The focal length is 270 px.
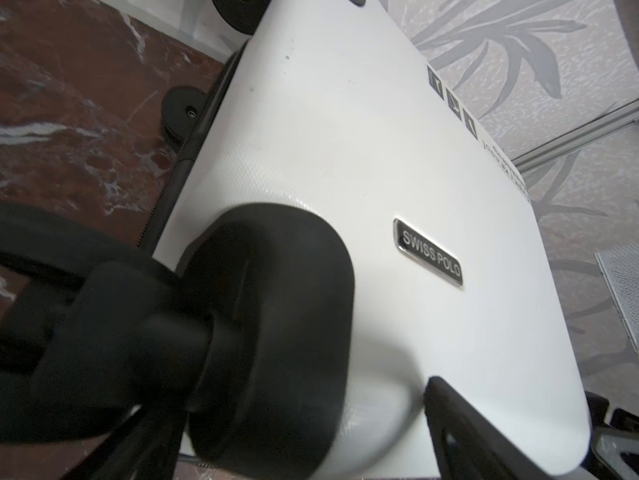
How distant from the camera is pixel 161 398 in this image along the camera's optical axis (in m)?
0.075

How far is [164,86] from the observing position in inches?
12.49

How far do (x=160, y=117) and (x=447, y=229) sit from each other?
1.057ft

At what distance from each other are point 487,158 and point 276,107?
21.4 centimetres

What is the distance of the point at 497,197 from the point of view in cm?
22.7

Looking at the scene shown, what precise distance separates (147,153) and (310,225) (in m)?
0.278

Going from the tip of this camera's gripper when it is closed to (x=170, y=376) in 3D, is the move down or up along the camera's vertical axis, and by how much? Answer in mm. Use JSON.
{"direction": "up", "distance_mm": 20}

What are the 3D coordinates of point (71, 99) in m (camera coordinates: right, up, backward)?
(-0.246, 0.130, -0.254)

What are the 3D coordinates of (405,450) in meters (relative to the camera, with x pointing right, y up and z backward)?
(0.030, -0.068, -0.095)

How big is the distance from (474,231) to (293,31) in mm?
153

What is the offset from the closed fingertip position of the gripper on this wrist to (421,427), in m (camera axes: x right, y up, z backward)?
(0.041, -0.012, -0.003)

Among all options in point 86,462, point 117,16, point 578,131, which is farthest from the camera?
point 578,131

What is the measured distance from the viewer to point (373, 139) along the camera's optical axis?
5.57 inches

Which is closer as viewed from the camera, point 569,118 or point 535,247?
point 535,247

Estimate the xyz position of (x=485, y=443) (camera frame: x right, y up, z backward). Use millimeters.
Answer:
(39, -45, -66)

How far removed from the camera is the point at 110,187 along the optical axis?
253 mm

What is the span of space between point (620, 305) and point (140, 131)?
31.58 inches

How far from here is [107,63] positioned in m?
0.284

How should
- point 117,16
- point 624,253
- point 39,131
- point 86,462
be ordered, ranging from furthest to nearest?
point 624,253 → point 117,16 → point 39,131 → point 86,462

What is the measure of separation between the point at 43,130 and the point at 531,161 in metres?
0.948

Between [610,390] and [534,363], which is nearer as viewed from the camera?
[534,363]

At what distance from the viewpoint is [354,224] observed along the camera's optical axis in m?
0.110

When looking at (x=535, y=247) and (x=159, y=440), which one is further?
(x=535, y=247)

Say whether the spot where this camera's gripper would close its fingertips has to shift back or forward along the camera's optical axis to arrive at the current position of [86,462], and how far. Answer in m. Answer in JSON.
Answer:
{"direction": "back", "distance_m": 0.035}

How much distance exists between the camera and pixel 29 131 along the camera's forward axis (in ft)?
0.745

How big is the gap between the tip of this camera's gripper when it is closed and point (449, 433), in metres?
0.045

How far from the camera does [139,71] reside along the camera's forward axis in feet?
0.998
